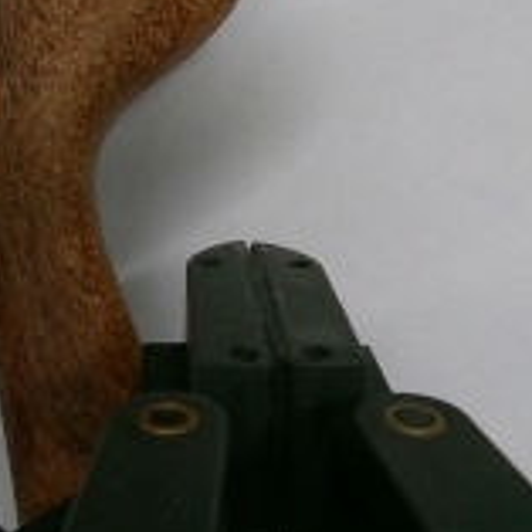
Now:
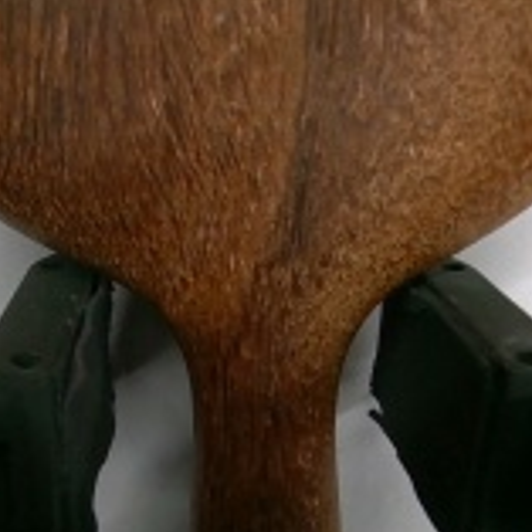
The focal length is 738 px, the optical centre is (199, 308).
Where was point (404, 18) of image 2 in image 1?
out of view
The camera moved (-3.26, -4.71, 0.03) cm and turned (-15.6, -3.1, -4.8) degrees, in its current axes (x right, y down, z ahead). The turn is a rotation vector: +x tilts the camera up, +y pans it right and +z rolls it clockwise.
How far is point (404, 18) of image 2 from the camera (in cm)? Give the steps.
In image 1: out of view, so can't triangulate
Depth: about 6.7 cm
